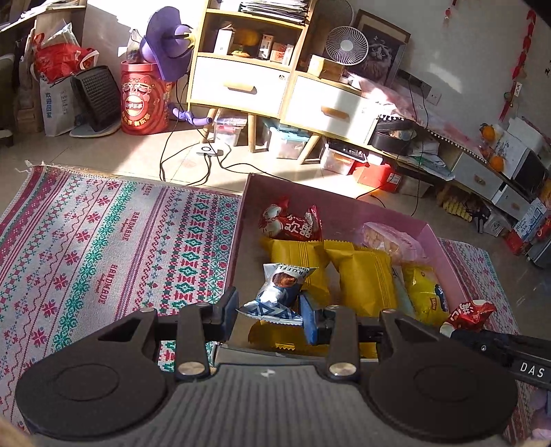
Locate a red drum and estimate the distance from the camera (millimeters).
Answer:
(145,103), 898 millimeters

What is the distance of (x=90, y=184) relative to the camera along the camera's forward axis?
0.815ft

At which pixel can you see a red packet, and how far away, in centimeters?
(293, 224), 24.2 centimeters

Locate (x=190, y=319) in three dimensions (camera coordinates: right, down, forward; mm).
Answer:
(-29, 31, 89)

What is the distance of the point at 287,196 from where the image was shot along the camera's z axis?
28.2 centimetres

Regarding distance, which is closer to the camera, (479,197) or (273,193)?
(273,193)

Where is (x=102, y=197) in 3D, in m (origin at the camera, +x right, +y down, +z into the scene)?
(-0.186, -0.042, 0.244)

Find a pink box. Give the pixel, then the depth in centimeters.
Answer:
(442, 256), 25.8 centimeters

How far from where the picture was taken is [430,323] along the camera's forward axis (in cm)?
19.9

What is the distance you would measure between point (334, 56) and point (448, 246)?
2.931 ft

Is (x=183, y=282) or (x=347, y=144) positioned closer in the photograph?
(x=183, y=282)

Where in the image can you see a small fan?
[346,45]

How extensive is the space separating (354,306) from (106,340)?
0.538 ft

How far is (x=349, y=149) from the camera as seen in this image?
1043 mm

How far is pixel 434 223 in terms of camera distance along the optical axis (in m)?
1.079

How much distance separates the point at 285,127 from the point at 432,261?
905 mm

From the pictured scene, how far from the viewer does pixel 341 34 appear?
0.768m

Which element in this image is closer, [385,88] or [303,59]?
[303,59]

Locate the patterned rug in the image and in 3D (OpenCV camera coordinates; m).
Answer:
(103, 241), at (-0.152, 0.005, 0.204)

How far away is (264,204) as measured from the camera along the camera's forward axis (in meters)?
0.277

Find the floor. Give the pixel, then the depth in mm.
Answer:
(182, 163), 896 mm

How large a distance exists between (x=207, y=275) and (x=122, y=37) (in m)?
1.354

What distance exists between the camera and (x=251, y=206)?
0.264 metres
